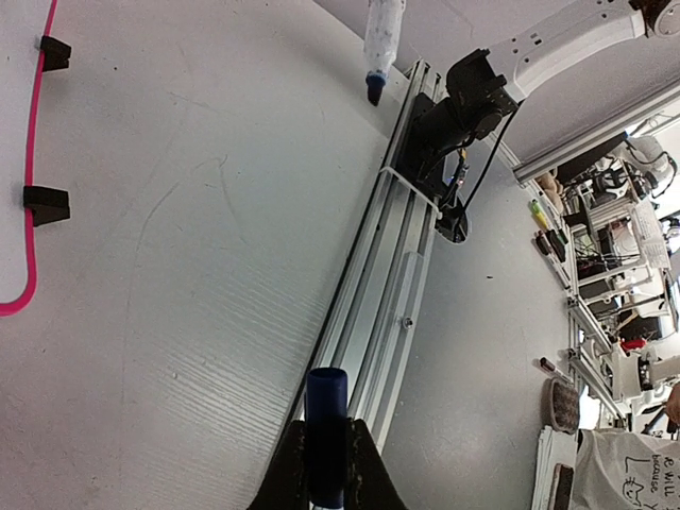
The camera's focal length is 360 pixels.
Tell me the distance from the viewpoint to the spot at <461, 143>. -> Roughly 45 centimetres.
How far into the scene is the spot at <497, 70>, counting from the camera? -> Roughly 35 centimetres.
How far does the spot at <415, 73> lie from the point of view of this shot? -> Roughly 56 centimetres.
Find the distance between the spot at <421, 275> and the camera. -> Roughly 38 centimetres.
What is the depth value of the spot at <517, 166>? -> Roughly 67 centimetres.
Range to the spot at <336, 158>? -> Roughly 39 centimetres.
